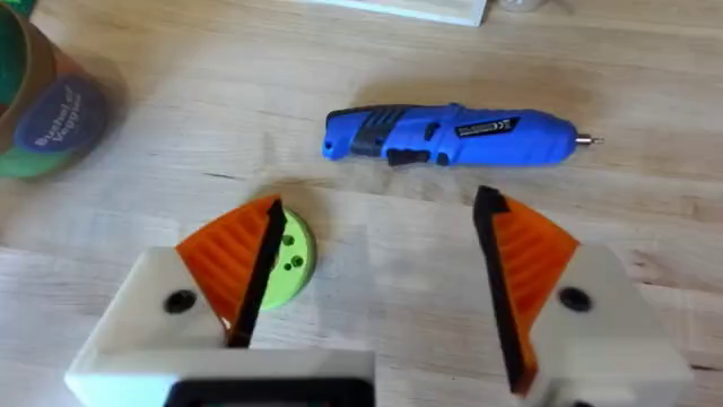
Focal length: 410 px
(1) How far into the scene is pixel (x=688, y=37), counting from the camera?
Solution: Approx. 0.366 m
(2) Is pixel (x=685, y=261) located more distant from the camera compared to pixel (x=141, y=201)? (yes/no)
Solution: No
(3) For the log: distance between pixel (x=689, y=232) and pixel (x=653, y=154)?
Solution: Approx. 0.069 m
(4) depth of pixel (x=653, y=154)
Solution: Approx. 0.348 m
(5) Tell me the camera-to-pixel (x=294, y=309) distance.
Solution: Approx. 0.345 m
